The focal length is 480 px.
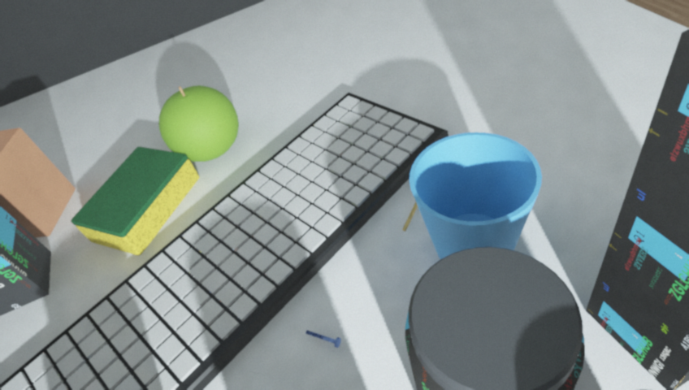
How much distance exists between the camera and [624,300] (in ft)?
0.926

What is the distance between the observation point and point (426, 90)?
52.4cm

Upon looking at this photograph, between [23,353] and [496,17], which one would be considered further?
[496,17]

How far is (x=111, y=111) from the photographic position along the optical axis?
0.626 m

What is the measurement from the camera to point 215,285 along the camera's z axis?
15.13 inches

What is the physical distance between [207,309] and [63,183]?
0.263 m

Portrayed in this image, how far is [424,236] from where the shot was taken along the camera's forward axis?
1.300ft

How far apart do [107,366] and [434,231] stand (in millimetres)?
260

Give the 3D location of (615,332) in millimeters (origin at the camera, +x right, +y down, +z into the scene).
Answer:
(173, 88, 307)

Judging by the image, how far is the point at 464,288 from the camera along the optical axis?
0.799 ft

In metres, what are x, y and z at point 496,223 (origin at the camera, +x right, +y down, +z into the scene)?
(0.093, 0.017, 0.296)

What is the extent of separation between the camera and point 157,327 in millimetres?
369

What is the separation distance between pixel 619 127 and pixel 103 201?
480 millimetres

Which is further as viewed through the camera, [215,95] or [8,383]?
[215,95]

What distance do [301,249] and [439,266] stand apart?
16.1 centimetres

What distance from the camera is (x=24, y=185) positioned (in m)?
0.464

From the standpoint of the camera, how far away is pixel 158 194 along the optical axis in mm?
451

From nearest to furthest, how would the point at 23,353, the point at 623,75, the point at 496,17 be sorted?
the point at 23,353, the point at 623,75, the point at 496,17

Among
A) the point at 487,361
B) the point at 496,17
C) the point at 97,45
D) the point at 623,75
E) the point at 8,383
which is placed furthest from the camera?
the point at 97,45

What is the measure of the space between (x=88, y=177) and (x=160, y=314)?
24.7 cm

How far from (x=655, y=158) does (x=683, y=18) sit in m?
2.194

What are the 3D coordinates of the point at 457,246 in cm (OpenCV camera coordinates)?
(7.7, 3.5, 32.9)

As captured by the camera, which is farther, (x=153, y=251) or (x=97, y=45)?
(x=97, y=45)
